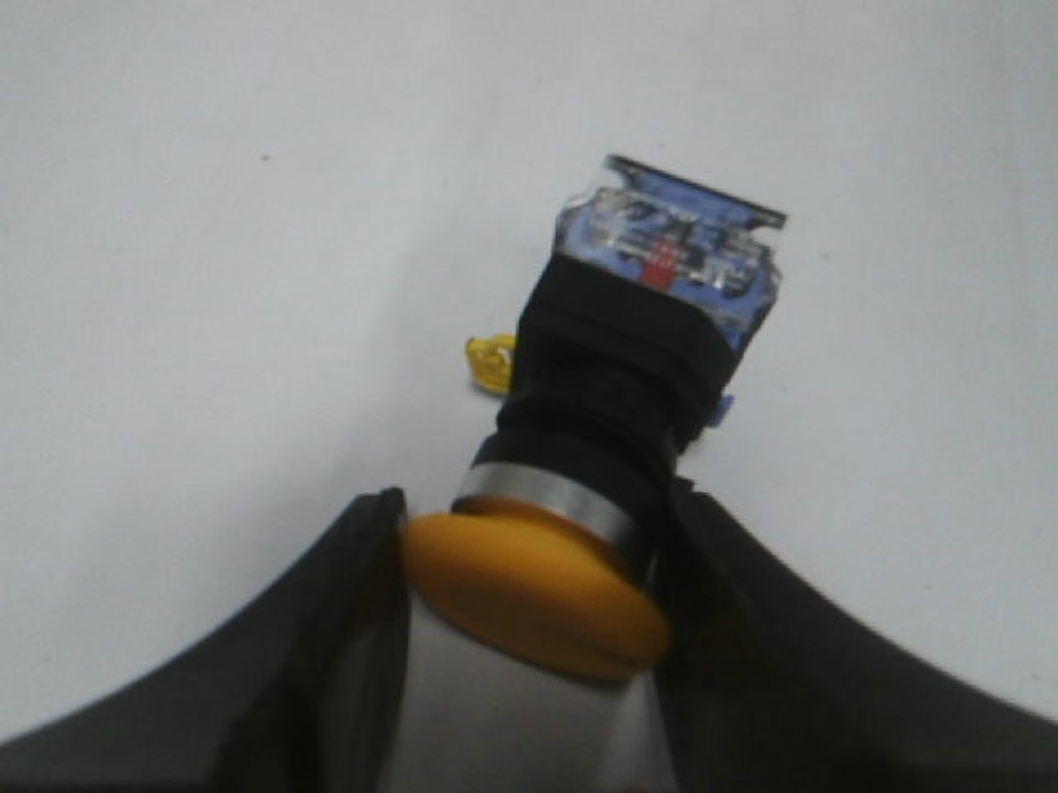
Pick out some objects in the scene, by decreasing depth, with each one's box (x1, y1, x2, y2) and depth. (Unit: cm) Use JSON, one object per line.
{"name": "yellow plastic object", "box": [465, 334, 516, 395], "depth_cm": 14.3}
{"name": "clear blue plastic object", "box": [555, 155, 785, 354], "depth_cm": 12.9}
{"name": "yellow plastic object", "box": [402, 507, 671, 681], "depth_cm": 10.0}

